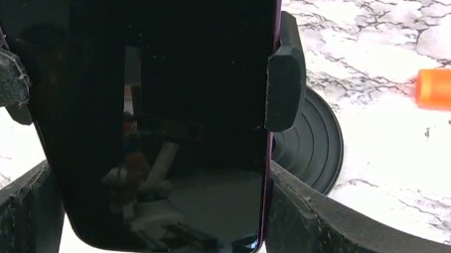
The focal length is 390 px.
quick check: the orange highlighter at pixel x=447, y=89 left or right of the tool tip right
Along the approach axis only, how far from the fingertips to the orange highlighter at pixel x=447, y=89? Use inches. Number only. 4.0
